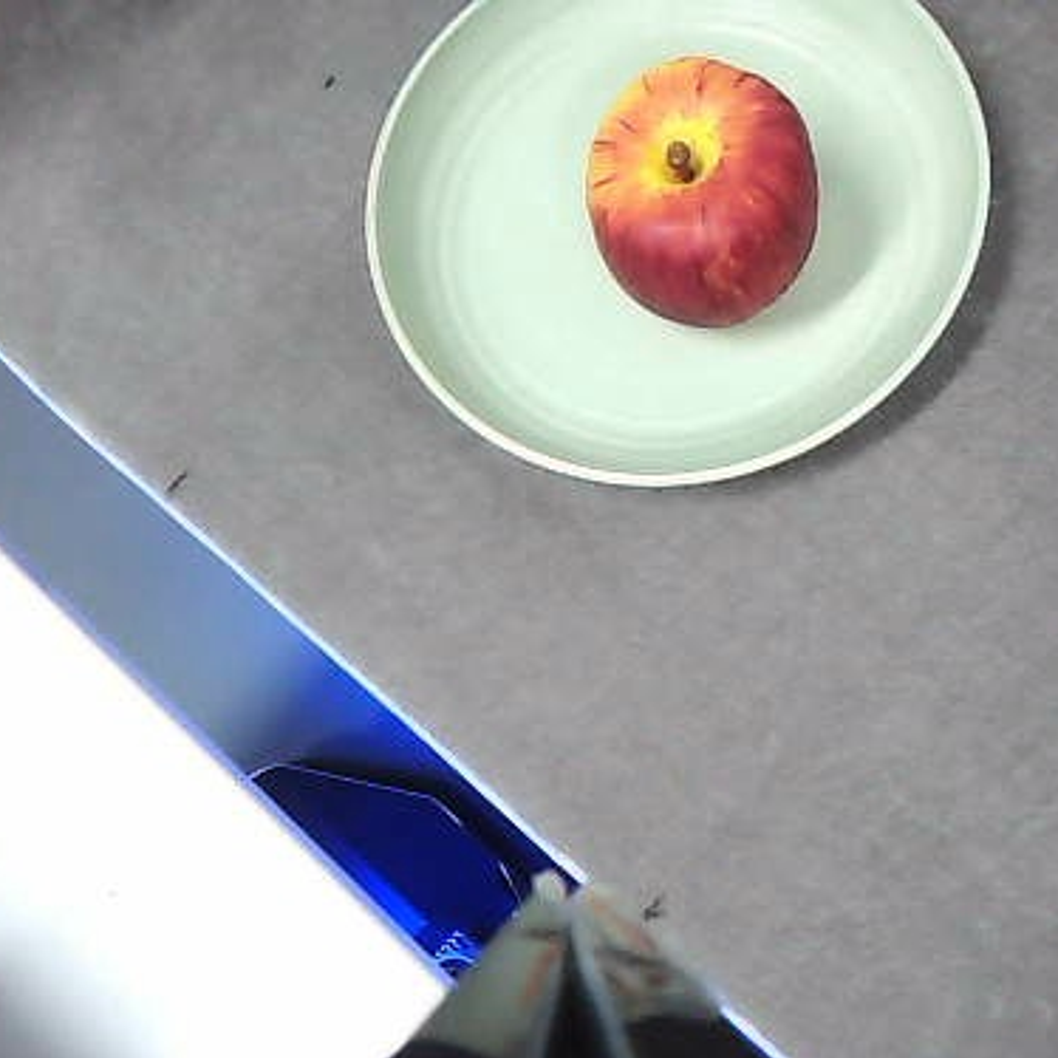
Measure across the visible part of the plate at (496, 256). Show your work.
Real size ~ 20.0 cm
Opposite edges: (366, 243), (983, 243)
Size in the image = 983 - 366 = 617 px
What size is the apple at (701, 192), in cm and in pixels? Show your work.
Real size ~ 6.8 cm
Opposite edges: (586, 192), (818, 192)
Size in the image = 818 - 586 = 232 px
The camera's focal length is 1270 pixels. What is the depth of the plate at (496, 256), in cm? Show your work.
Depth = focal length * real size / size in the image = 1270 * 20.0 / 617 = 41.2 cm
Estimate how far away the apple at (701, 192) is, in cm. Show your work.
Depth = focal length * real size / size in the image = 1270 * 6.8 / 232 = 37.2 cm
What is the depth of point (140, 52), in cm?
48.1
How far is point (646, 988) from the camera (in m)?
0.105
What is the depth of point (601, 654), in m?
0.408
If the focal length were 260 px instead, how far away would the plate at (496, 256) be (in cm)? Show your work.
Depth = focal length * real size / size in the image = 260 * 20.0 / 617 = 8.4 cm
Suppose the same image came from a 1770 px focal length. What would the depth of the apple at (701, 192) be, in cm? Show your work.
Depth = focal length * real size / size in the image = 1770 * 6.8 / 232 = 51.9 cm
